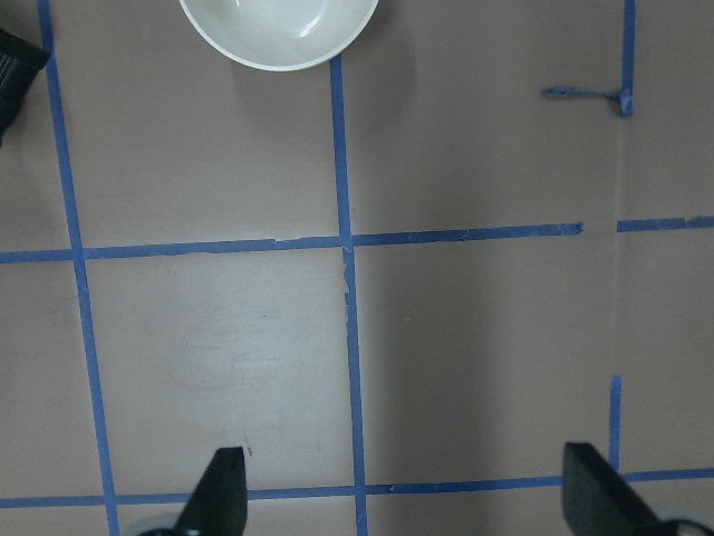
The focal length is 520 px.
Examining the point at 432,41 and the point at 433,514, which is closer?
the point at 432,41

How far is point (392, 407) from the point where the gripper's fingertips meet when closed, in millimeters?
329

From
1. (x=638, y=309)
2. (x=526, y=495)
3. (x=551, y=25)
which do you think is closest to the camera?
(x=551, y=25)

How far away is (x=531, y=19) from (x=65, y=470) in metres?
0.586

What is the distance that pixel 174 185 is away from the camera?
0.451m

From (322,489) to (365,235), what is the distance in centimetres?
24.7

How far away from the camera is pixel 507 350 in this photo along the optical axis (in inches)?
18.57

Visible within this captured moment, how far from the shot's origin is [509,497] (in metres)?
0.495

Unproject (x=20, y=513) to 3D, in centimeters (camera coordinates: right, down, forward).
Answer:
(-33.1, 23.7, 50.1)

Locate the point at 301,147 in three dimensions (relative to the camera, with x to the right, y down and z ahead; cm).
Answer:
(-5.0, -10.5, 44.5)

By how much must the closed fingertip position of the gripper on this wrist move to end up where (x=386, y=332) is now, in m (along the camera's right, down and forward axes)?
(0.012, -0.001, 0.310)

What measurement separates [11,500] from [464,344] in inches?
18.18

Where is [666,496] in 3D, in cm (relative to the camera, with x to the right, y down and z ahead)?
(29.4, 21.7, 49.4)

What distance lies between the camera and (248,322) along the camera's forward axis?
1.541 feet

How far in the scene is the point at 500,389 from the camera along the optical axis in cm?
47.8

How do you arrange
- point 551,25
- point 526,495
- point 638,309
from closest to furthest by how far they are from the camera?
1. point 551,25
2. point 638,309
3. point 526,495

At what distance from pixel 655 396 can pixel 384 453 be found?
25.7 centimetres

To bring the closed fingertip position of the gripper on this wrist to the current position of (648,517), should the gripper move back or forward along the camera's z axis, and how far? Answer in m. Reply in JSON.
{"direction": "back", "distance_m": 0.050}

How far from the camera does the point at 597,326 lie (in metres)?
0.466

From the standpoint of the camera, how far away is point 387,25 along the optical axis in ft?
1.406

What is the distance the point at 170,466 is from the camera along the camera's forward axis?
49.2 cm

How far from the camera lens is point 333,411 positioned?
0.483 metres

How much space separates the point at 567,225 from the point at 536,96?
113 millimetres

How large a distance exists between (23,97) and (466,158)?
0.381 m

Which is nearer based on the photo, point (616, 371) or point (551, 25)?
point (551, 25)

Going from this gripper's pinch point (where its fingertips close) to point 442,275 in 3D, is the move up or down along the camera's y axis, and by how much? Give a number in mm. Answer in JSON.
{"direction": "up", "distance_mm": 53}

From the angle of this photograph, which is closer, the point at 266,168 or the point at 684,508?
the point at 266,168
